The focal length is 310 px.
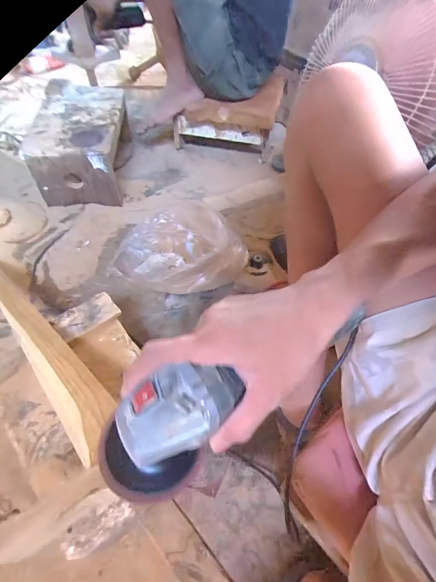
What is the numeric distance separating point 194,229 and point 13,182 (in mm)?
579

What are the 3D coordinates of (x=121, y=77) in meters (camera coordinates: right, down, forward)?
(-0.497, -1.093, 1.608)

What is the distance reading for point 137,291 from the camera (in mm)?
761

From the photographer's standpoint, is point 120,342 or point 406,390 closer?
point 406,390

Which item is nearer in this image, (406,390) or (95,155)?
(406,390)

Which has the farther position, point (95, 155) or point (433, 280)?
point (95, 155)

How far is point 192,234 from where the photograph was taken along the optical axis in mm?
842

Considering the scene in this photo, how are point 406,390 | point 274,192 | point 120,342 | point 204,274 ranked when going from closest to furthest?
1. point 406,390
2. point 120,342
3. point 204,274
4. point 274,192

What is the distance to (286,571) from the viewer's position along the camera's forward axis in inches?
19.26

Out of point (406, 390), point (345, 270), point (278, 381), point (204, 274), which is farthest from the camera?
point (204, 274)

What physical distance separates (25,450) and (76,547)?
0.455ft

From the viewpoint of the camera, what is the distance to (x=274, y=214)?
975mm

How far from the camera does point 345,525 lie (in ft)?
1.182

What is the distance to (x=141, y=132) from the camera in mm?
1054

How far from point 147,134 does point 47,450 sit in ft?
3.362

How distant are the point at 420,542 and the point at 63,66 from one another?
1.820m

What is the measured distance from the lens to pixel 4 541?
258mm

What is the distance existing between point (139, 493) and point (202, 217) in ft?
2.283

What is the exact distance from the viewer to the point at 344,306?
0.817 feet

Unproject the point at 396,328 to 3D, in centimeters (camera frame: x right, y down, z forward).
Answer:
(20.5, 4.3, 36.0)

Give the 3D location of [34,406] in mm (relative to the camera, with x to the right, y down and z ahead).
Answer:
(-274, 172, 468)

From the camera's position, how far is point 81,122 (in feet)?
2.982

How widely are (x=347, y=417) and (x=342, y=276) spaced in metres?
0.257
